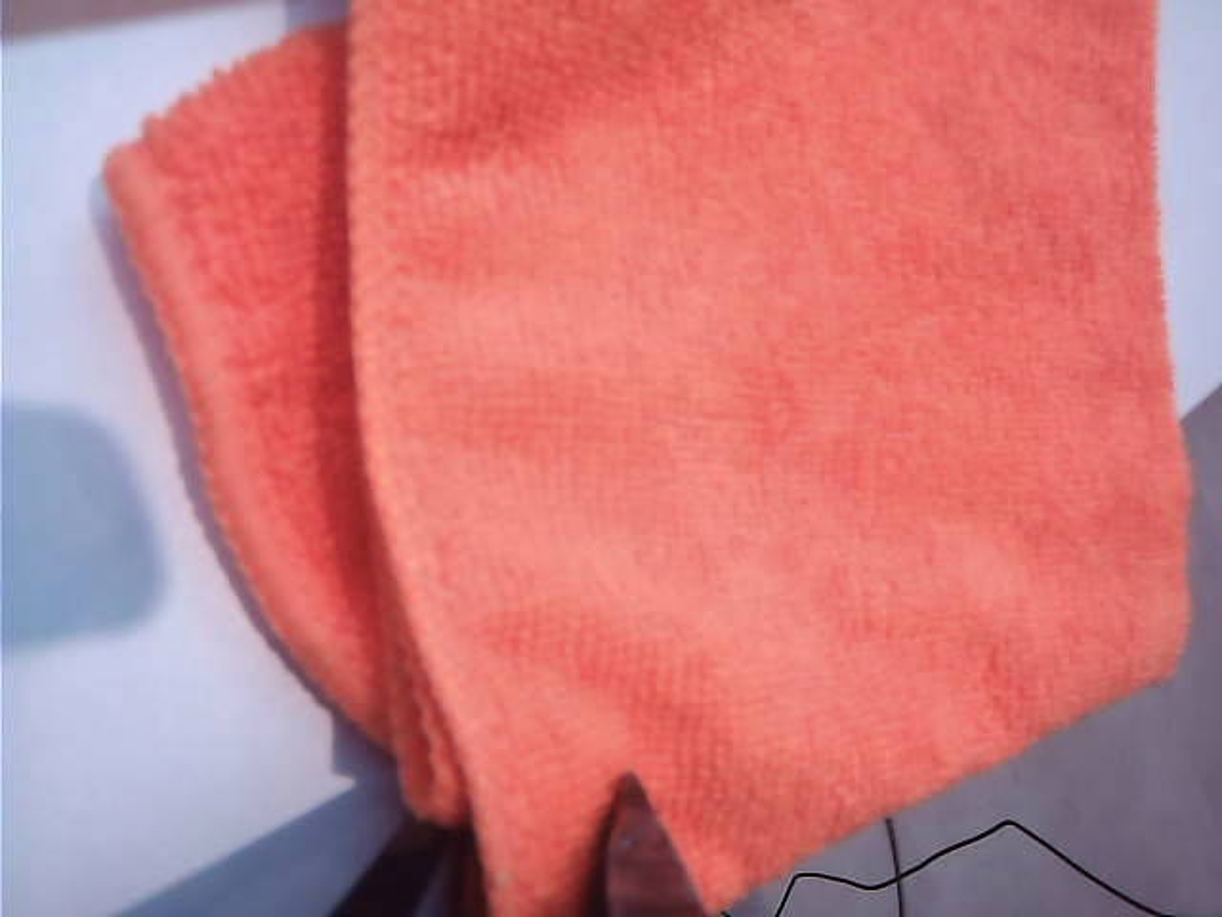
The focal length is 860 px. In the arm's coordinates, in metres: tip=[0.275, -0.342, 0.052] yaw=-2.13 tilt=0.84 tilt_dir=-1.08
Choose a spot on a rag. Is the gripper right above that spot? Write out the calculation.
Rag: pixel (764, 423)
Spot straight below the gripper: (542, 808)
Gap right in the image ≈ 0.036 m
Gap up in the image ≈ 0.051 m
Image right, in the arm's axes = (cos(yaw), sin(yaw)) = (cos(-2.13), sin(-2.13)) = (-0.531, -0.848)
Image up, in the arm's axes = (-sin(yaw), cos(yaw)) = (0.848, -0.531)
Move = gap right × image right + gap up × image up = 0.036 × (-0.531, -0.848) + 0.051 × (0.848, -0.531) = (0.024, -0.058) m
New position = tip + move = (0.275, -0.342) + (0.024, -0.058) = (0.299, -0.400) m
Distance to move = √(0.024² + (-0.058)²) = 0.063 m
Lined up (within 0.02 m)? 0.063 ≥ 0.02, so no
